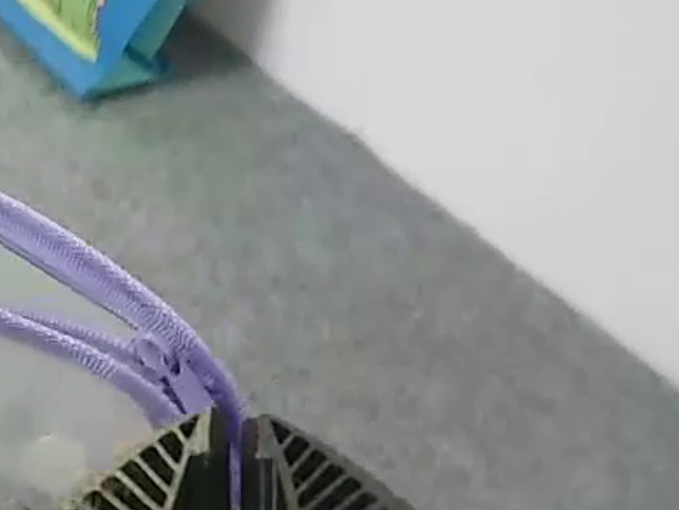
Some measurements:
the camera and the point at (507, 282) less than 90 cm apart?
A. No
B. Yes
B
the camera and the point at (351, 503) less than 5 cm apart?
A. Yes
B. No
B
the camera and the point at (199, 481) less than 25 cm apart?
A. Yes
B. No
A
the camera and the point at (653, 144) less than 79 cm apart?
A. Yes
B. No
A
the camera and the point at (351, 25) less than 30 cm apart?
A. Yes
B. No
B
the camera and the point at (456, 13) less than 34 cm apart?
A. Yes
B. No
B
